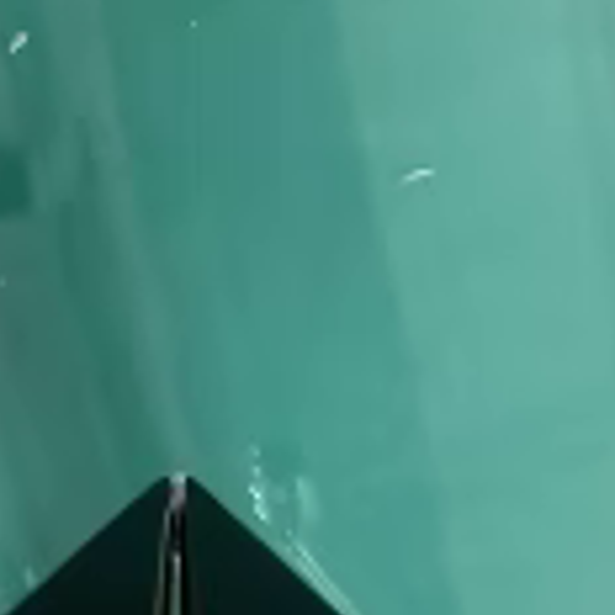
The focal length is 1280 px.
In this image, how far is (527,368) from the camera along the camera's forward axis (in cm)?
41.5

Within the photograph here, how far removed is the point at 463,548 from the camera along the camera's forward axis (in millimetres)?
424

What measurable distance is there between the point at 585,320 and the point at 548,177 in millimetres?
49

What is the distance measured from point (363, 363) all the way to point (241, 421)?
4.2cm

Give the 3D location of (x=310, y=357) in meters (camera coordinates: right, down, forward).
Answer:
(0.001, 0.015, 0.391)

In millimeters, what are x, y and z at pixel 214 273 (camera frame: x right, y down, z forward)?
(-27, -10, 375)

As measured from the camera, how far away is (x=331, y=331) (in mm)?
391

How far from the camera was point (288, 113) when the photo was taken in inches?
14.62

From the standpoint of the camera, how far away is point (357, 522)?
1.344 ft

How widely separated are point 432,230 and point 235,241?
2.42 inches

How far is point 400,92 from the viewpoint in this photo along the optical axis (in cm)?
38.0

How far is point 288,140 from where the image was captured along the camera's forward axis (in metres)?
0.373

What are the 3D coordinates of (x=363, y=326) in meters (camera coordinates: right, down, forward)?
(0.017, 0.006, 0.394)

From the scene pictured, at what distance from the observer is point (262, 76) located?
1.202 ft

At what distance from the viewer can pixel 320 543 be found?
1.336ft

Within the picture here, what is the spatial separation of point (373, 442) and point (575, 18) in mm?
143

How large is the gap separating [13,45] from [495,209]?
0.154 m

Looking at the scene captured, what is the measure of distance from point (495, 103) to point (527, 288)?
6.0cm
